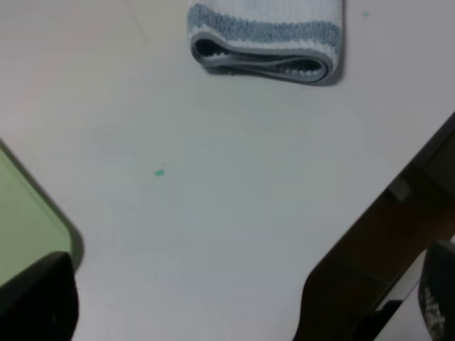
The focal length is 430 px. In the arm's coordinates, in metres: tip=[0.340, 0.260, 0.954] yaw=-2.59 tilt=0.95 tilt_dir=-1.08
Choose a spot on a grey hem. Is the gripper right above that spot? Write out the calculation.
Grey hem: pixel (263, 67)
Spot straight below the gripper: below the picture
Offset right in the picture: about 0.051 m
Offset up in the picture: about 0.301 m
Picture right, in the arm's axes = (cos(yaw), sin(yaw)) = (cos(-2.59), sin(-2.59)) = (-0.852, -0.524)
Picture up, in the arm's axes = (-sin(yaw), cos(yaw)) = (0.524, -0.852)
Move = offset right * picture right + offset up * picture up = 0.051 * (-0.852, -0.524) + 0.301 * (0.524, -0.852) = (0.114, -0.283) m
Goal = tip + move = (0.340, 0.260) + (0.114, -0.283) = (0.454, -0.023) m
Distance to move = sqrt(0.114^2 + (-0.283)^2) = 0.305 m
Lined up (within 0.02 m)? 0.305 >= 0.02, so no
